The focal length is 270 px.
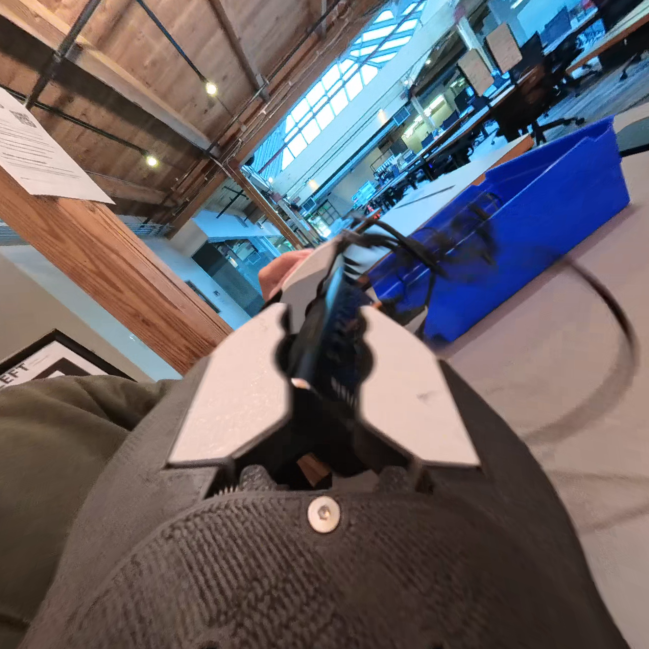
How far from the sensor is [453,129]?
3.765m

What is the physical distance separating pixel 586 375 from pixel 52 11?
3711mm

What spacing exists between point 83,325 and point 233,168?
3.675 metres

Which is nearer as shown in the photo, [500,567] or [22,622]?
[500,567]

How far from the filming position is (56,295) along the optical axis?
271.2 cm

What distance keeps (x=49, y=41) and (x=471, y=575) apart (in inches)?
133.44

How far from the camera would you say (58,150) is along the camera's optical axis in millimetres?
880

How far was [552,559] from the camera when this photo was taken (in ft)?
0.157

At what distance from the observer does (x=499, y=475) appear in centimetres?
6.0

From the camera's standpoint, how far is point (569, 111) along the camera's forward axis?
3.471m

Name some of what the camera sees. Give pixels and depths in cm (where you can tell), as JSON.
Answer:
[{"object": "long black USB hub", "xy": [323, 337], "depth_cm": 12.6}, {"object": "blue bin", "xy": [527, 224], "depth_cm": 31.1}, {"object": "grey table", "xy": [527, 403], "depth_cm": 22.4}, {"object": "green sleeve", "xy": [52, 438], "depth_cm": 29.9}, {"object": "black cable", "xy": [625, 337]}, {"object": "wooden post", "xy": [105, 253], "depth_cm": 78.4}]

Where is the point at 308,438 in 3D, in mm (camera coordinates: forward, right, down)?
(115, -7, 48)

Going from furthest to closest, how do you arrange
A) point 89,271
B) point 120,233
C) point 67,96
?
point 67,96 > point 120,233 > point 89,271

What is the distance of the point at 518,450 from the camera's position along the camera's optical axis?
0.214 feet

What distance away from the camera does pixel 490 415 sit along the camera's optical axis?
74 millimetres

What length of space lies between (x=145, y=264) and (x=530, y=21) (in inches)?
281.35

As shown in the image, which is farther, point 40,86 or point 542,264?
point 40,86

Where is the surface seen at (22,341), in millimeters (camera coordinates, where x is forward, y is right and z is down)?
(2312, -2562, 145)
